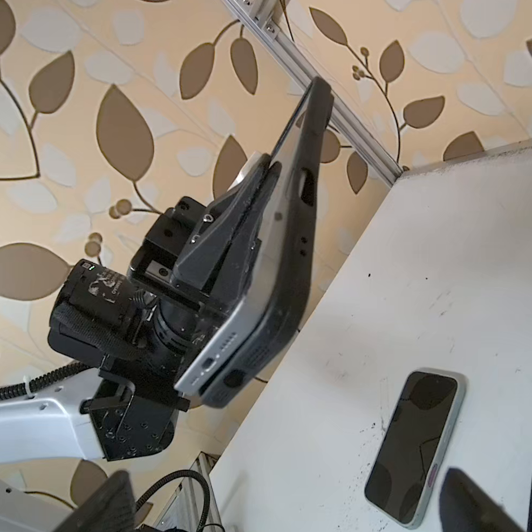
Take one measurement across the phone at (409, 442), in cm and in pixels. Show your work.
Actual size ≈ 6.9 cm
Edges: (385, 434), (444, 455)
Size in the image = √((444 - 385)² + (455 - 434)²) = 63 px
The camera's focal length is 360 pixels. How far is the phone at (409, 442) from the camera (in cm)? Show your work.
Distance = focal length · actual size / size in the image = 360 · 6.9 / 63 = 39.4 cm
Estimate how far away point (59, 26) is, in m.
0.619
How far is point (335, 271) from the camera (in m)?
0.856
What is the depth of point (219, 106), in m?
0.726
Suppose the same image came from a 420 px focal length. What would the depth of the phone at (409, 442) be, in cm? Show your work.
Distance = focal length · actual size / size in the image = 420 · 6.9 / 63 = 46.0 cm
